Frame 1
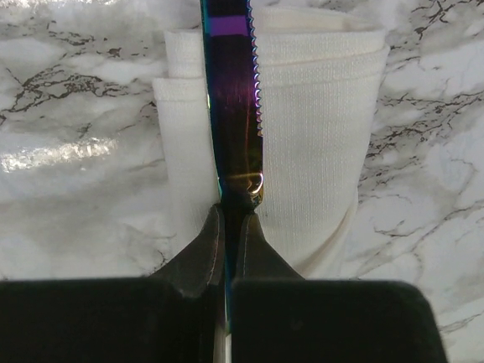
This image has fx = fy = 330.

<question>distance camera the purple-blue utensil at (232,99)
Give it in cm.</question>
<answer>12.0cm.</answer>
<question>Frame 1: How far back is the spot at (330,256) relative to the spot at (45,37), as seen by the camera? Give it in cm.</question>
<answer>5.7cm.</answer>
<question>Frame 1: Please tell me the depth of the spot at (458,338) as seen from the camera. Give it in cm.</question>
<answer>27.8cm.</answer>
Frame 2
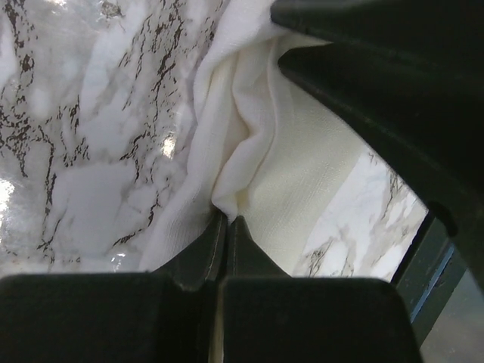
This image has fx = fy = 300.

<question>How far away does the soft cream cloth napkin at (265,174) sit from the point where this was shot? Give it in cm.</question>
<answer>14.2cm.</answer>
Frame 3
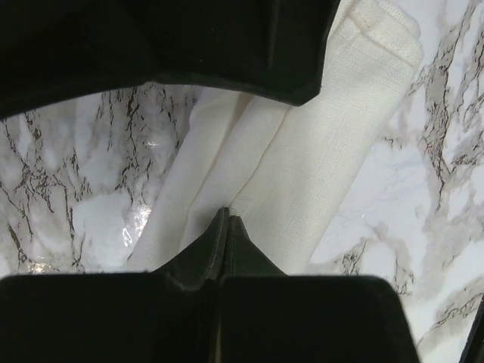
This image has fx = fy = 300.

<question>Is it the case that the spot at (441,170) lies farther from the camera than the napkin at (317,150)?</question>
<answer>Yes.</answer>
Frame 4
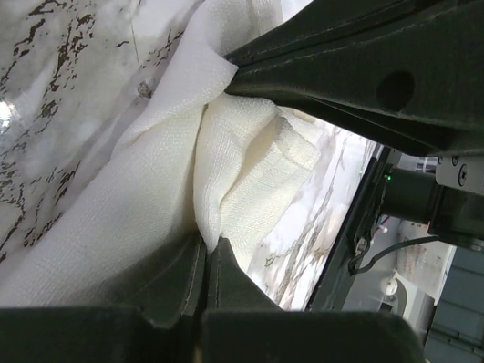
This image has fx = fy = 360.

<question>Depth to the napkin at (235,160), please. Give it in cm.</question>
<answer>12.7cm.</answer>
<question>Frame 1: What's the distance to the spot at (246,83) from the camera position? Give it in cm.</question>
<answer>11.9cm.</answer>
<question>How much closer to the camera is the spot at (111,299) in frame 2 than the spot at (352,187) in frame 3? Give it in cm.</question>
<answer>14.2cm.</answer>
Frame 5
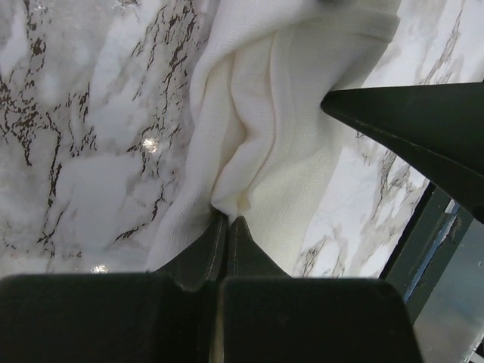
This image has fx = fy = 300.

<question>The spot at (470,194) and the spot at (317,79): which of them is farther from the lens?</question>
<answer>The spot at (317,79).</answer>
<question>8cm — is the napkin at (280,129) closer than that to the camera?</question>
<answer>No.</answer>
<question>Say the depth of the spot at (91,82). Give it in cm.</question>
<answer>10.4cm.</answer>
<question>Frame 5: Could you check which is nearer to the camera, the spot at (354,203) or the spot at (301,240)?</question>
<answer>The spot at (301,240).</answer>
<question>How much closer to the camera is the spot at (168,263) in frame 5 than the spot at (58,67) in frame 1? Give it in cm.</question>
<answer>4.4cm.</answer>
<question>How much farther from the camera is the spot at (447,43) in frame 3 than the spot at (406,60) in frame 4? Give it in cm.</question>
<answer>9.4cm.</answer>
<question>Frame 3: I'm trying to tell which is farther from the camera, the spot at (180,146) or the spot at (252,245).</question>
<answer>The spot at (180,146).</answer>
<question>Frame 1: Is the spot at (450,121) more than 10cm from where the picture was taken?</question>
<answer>Yes.</answer>
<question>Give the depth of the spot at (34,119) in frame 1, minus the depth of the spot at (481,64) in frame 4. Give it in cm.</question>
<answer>8.2cm.</answer>
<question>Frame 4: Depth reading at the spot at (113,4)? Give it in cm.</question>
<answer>10.0cm.</answer>
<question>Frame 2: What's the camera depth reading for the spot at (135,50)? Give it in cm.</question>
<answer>11.0cm.</answer>
